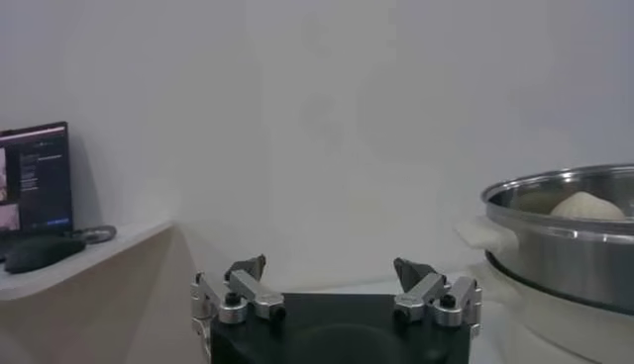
measured depth of the spot at x=205, y=203 ... 74.9 cm.
measured depth of the spot at x=572, y=238 ... 27.1 cm.
measured depth of the spot at x=92, y=16 ... 71.6 cm.
measured depth of the spot at x=537, y=23 ... 62.6 cm.
measured depth of the spot at x=88, y=234 ... 59.5 cm.
